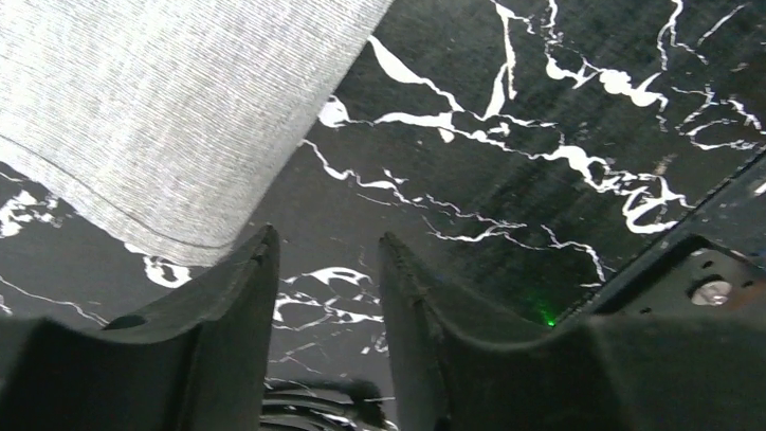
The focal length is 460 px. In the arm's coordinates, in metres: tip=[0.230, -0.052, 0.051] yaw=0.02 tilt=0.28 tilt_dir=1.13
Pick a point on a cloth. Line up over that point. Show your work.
Cloth: pixel (125, 54)
Going straight down, the gripper lands at: (314, 169)
Error right in the picture ≈ -0.059 m
Error up in the picture ≈ 0.049 m
Picture right, in the arm's axes = (cos(yaw), sin(yaw)) = (cos(0.02), sin(0.02)) = (1.000, 0.020)
Picture up, in the arm's axes = (-sin(yaw), cos(yaw)) = (-0.020, 1.000)
Move = error right * picture right + error up * picture up = -0.059 * (1.000, 0.020) + 0.049 * (-0.020, 1.000) = (-0.060, 0.048) m
New position = tip + move = (0.230, -0.052) + (-0.060, 0.048) = (0.170, -0.004) m
Distance to move = sqrt((-0.060)^2 + 0.048^2) = 0.077 m
Already lined up (within 0.02 m)? 0.077 >= 0.02, so no
